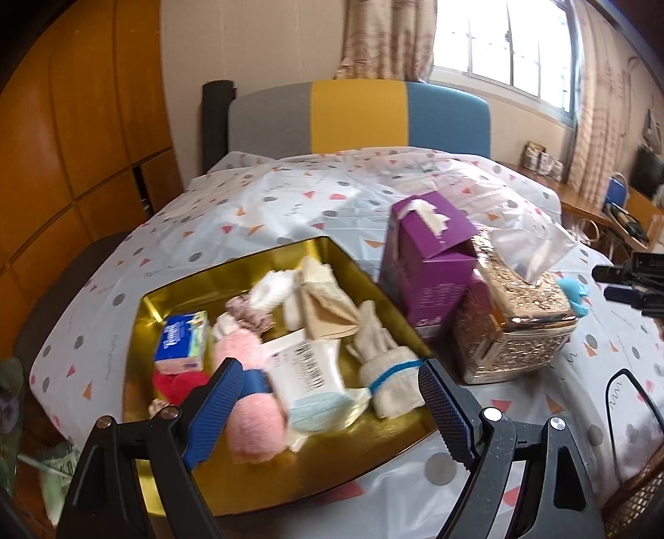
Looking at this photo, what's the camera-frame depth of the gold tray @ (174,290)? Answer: Maybe 30.1 centimetres.
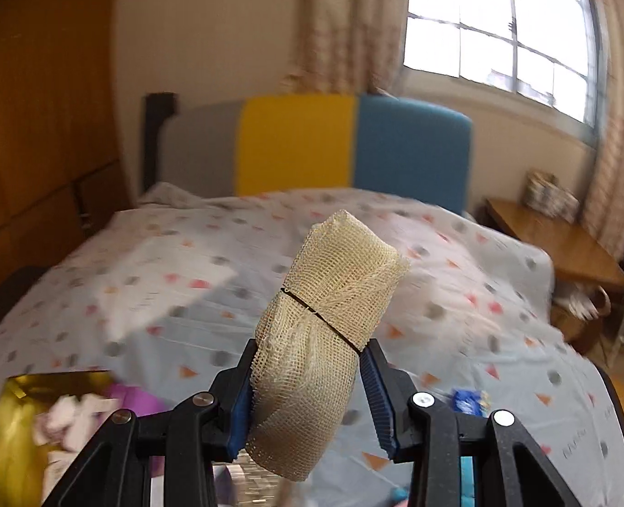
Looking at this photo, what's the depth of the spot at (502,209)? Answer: Maybe 90.0 centimetres.
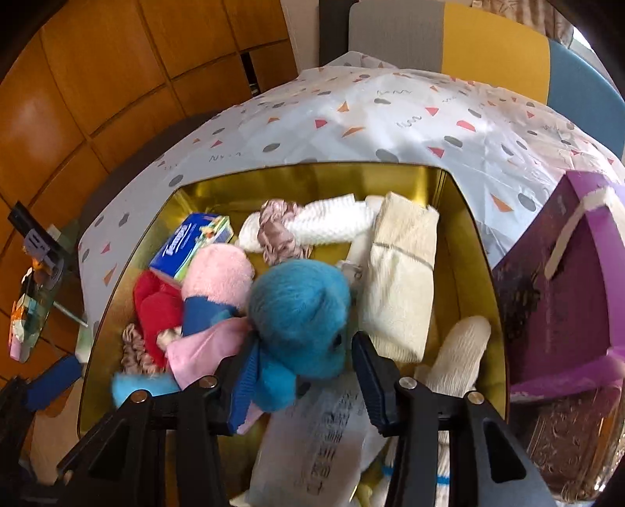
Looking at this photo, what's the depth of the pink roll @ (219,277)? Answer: Maybe 16.2 centimetres.
